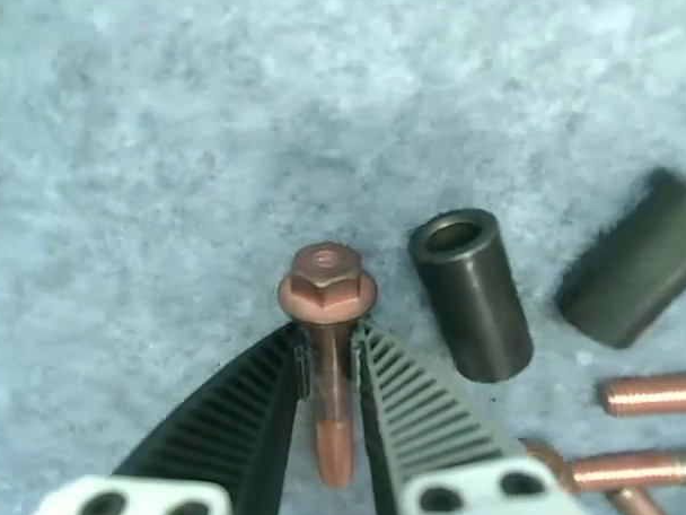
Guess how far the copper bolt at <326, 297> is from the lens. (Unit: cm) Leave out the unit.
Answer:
9.9
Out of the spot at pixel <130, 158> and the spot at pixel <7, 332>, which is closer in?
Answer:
spot at pixel <130, 158>
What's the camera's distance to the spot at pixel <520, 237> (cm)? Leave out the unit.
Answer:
10.5
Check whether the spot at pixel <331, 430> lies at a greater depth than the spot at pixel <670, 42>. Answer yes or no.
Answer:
Yes.
